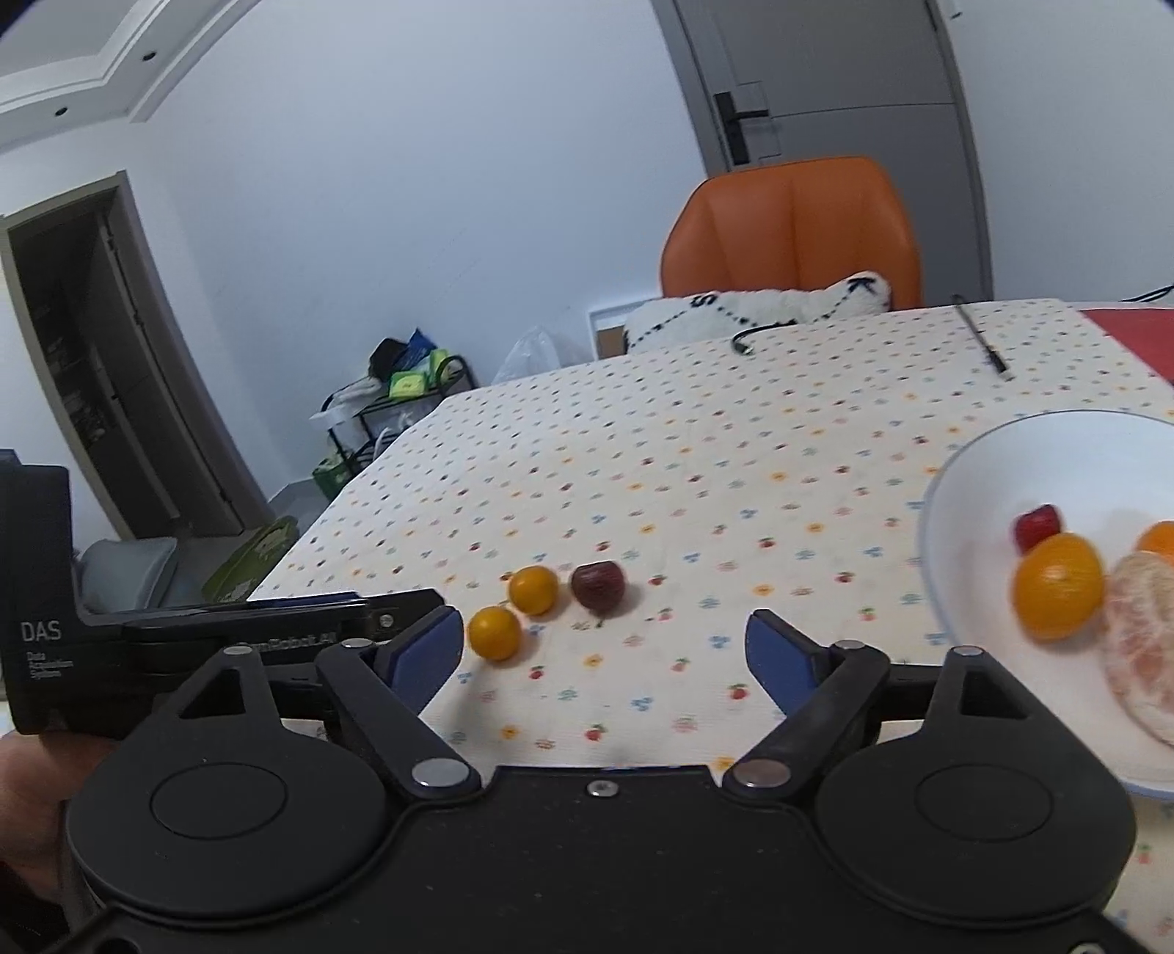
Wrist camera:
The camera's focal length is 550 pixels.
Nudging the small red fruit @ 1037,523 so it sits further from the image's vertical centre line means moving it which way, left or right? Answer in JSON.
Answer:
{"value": "right"}
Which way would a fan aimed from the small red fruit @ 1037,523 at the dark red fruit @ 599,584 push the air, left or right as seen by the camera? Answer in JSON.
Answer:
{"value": "left"}
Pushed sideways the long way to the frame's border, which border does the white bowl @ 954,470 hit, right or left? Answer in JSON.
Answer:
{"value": "left"}
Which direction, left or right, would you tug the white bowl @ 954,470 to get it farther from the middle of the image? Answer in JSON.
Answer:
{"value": "right"}
